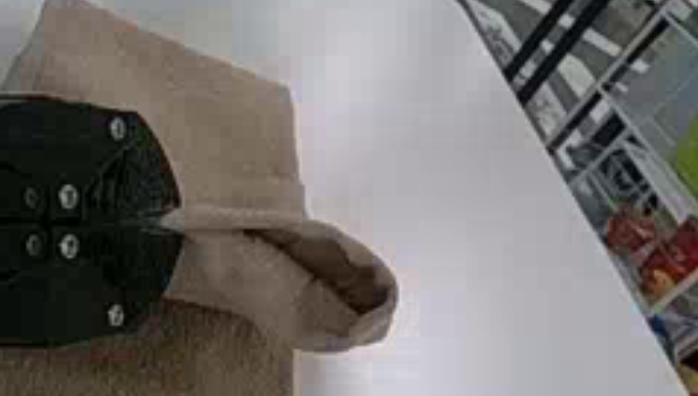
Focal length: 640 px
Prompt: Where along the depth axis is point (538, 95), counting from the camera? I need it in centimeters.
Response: About 387.5 cm.

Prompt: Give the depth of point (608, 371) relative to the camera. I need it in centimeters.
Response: About 47.8 cm.

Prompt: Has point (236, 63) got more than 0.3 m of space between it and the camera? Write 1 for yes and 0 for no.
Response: 1

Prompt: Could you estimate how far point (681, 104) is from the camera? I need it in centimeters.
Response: About 201.8 cm.

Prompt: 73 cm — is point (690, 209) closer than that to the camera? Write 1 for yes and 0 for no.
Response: 0

